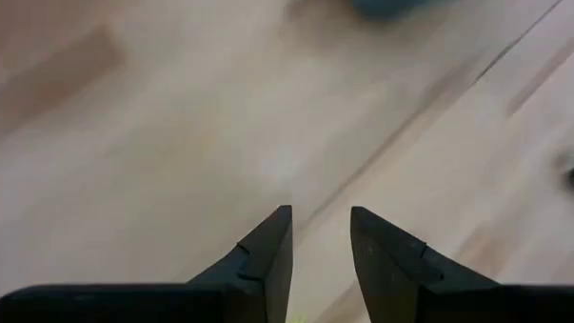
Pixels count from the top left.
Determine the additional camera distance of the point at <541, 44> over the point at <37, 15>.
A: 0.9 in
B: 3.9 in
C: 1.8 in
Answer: B: 3.9 in
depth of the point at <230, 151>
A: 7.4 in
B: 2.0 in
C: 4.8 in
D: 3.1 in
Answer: A: 7.4 in
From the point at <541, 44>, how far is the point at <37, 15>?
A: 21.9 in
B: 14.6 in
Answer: B: 14.6 in
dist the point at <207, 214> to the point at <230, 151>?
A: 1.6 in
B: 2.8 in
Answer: A: 1.6 in
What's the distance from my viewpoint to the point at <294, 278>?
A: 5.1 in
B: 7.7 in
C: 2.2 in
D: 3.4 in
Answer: B: 7.7 in
